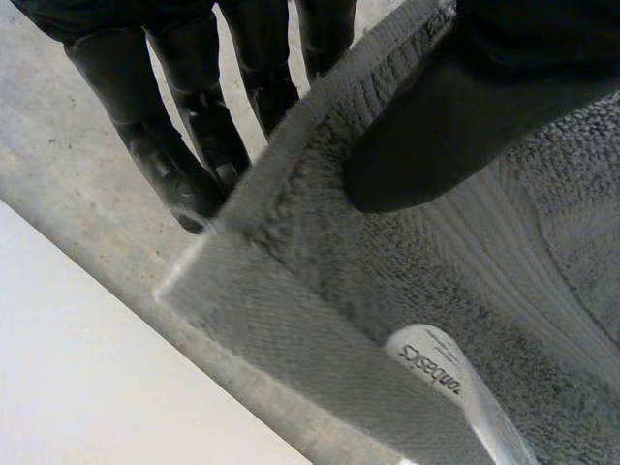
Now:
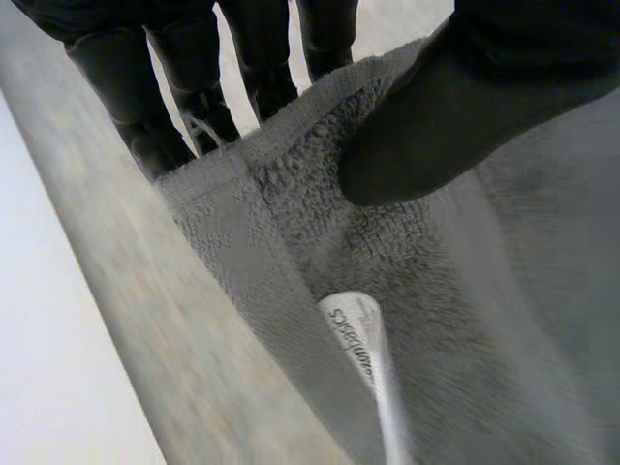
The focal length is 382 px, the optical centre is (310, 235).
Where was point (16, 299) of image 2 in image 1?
[17, 290]
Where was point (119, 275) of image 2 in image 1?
[97, 244]
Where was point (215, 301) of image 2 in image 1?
[187, 239]
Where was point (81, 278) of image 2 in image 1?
[65, 256]
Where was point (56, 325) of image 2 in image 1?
[62, 299]
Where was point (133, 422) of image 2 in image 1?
[158, 347]
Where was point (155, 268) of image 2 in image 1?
[126, 229]
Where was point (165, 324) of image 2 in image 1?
[152, 269]
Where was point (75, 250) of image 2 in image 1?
[47, 235]
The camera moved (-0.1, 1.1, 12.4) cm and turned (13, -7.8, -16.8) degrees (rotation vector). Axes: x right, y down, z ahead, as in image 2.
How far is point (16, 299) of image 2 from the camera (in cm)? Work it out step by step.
Same point in image 1: (17, 290)
Lens distortion: small
With the camera's turn undone = (17, 290) rotated by (-13, 7.8, 16.8) degrees = (69, 295)
Shift in x = 69 − 16 = 53 px
Pixels from centre = 69 − 310 = -241 px
Depth = (focal length × move right − pixels from centre × move ahead) / shift = (382 × (-0.1) − (-241) × 12.4) / 53 = (-38.2 − (-2988.4)) / 53 = 2950.2 / 53 = 55.7 cm
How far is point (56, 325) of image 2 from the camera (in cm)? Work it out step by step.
Same point in image 1: (62, 299)
Lens distortion: small
With the camera's turn undone = (62, 299) rotated by (-13, 7.8, 16.8) degrees = (102, 316)
Shift in x = 102 − 56 = 46 px
Pixels from centre = 102 − 310 = -208 px
Depth = (focal length × move right − pixels from centre × move ahead) / shift = (382 × (-0.1) − (-208) × 12.4) / 46 = (-38.2 − (-2579.2)) / 46 = 2541 / 46 = 55.2 cm
